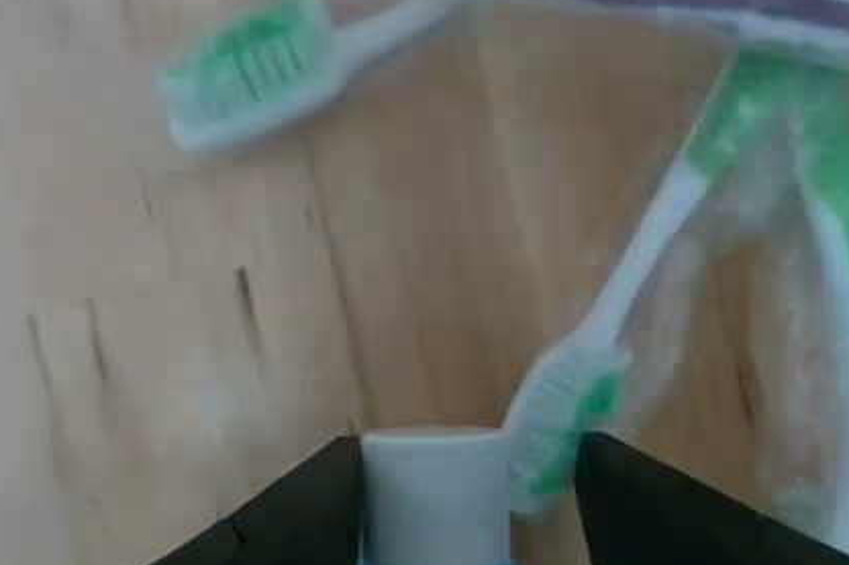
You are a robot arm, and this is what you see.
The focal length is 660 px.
Question: wrist cam says up or down from the tool axis for the toothbrush at (278, 62)?
Answer: Up

Question: How far into the scene is the toothbrush at (278, 62), counting from the camera? A rough figure will do. Don't use digits.
Answer: Eleven centimetres

Question: How far should you strafe to line up with the toothbrush at (278, 62)? A rough figure will do. Don't use digits.
Answer: Three centimetres left

